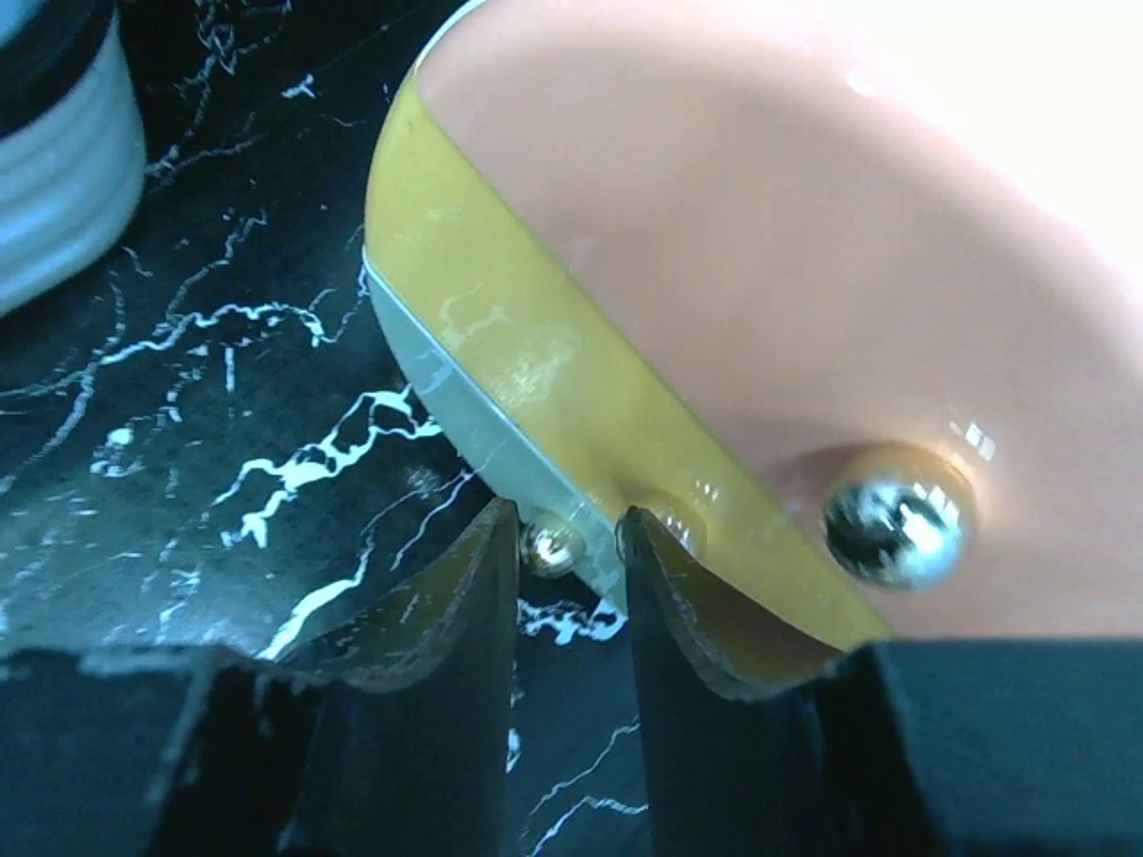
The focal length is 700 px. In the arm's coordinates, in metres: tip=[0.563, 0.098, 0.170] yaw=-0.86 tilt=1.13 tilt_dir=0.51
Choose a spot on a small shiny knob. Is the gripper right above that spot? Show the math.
Small shiny knob: pixel (899, 509)
Spot straight below the gripper: (429, 560)
Error right in the picture ≈ 0.026 m
Error up in the picture ≈ -0.002 m
Picture right, in the arm's axes = (cos(yaw), sin(yaw)) = (cos(-0.86), sin(-0.86)) = (0.652, -0.758)
Picture up, in the arm's axes = (-sin(yaw), cos(yaw)) = (0.758, 0.652)
Move = error right × picture right + error up × picture up = 0.026 × (0.652, -0.758) + (-0.002) × (0.758, 0.652) = (0.015, -0.021) m
New position = tip + move = (0.563, 0.098) + (0.015, -0.021) = (0.578, 0.077) m
Length of the move = √(0.015² + (-0.021)²) = 0.026 m
Lined up (within 0.02 m)? 0.026 ≥ 0.02, so no
